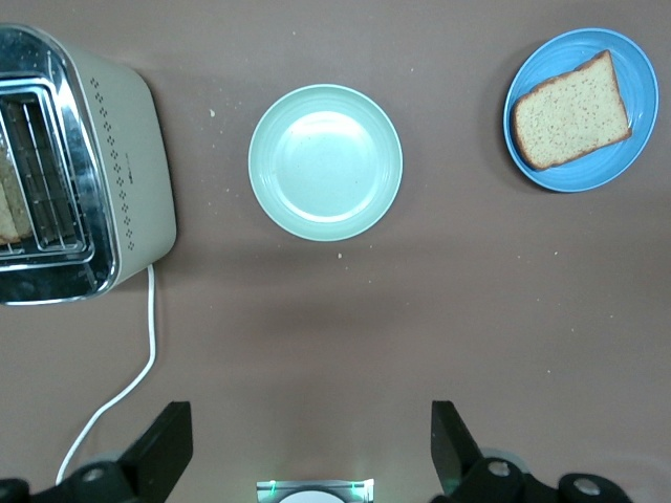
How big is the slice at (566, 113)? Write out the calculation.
Actual size: about 14.0 cm
Opposite edges: (514, 134), (619, 93)
Size in pixels = sqrt((619 - 514)^2 + (134 - 93)^2) = 113 px
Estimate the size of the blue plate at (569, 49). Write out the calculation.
Actual size: about 19.5 cm
Opposite edges: (529, 57), (632, 161)
Size in pixels = sqrt((632 - 529)^2 + (161 - 57)^2) = 146 px
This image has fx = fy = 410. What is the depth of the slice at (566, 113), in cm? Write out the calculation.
Depth = focal length * actual size / size in pixels = 410 * 14.0 / 113 = 50.8 cm
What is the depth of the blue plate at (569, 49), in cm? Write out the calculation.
Depth = focal length * actual size / size in pixels = 410 * 19.5 / 146 = 54.8 cm
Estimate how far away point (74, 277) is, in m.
0.389
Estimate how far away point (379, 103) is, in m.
0.529
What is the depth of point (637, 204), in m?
0.570
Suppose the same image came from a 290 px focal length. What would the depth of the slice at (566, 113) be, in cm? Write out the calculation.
Depth = focal length * actual size / size in pixels = 290 * 14.0 / 113 = 35.9 cm
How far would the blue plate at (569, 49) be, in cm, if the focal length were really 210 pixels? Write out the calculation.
Depth = focal length * actual size / size in pixels = 210 * 19.5 / 146 = 28.0 cm
